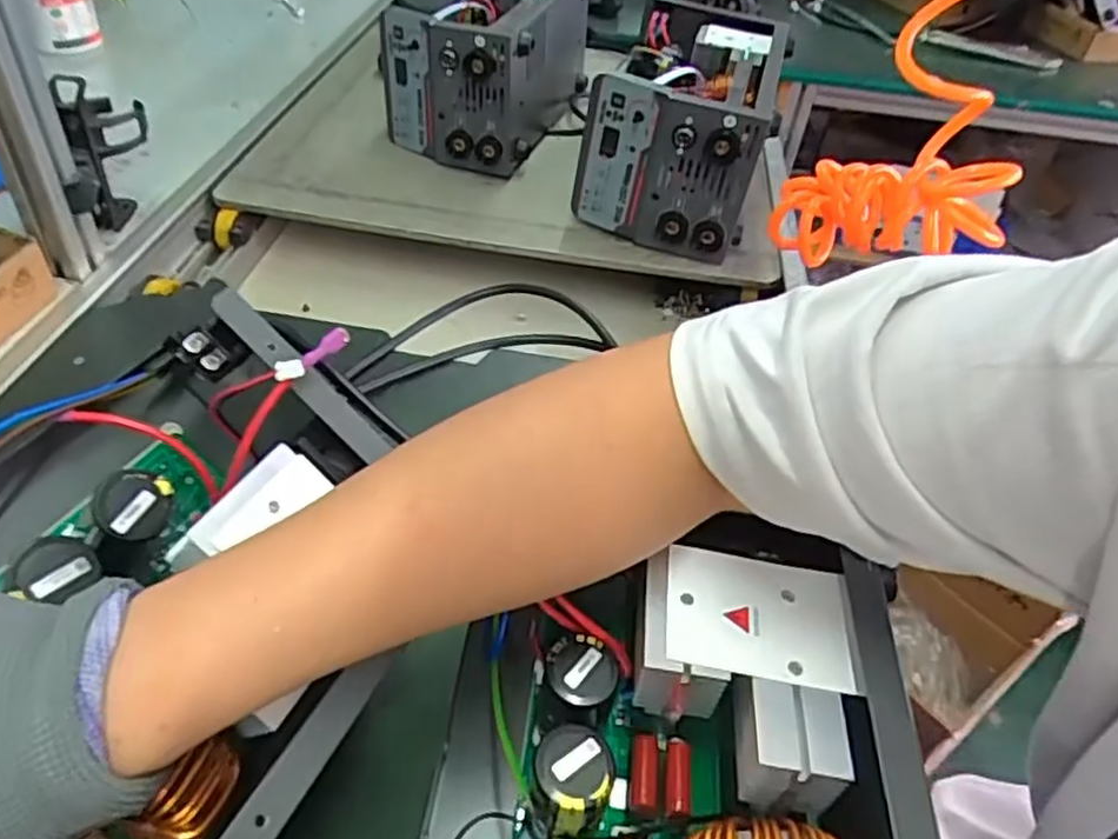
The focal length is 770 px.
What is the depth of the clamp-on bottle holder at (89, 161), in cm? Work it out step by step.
Endpoints: (83, 77), (112, 233)
Physical span ≈ 14.5 cm
Apparent span = √((112 − 83)² + (233 − 77)²) = 159 px
Distance = focal length × physical span / apparent span = 770 × 14.5 / 159 = 70.2 cm
